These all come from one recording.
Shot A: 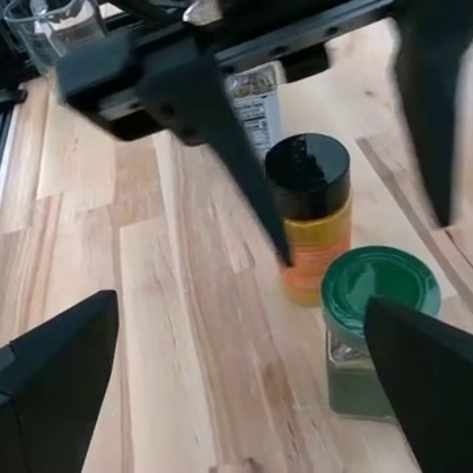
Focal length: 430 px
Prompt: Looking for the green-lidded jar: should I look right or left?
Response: right

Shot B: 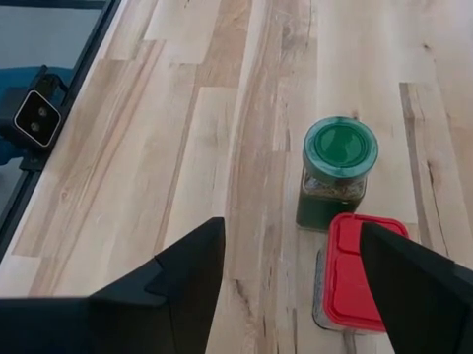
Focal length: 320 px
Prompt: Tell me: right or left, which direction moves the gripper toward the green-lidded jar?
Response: right

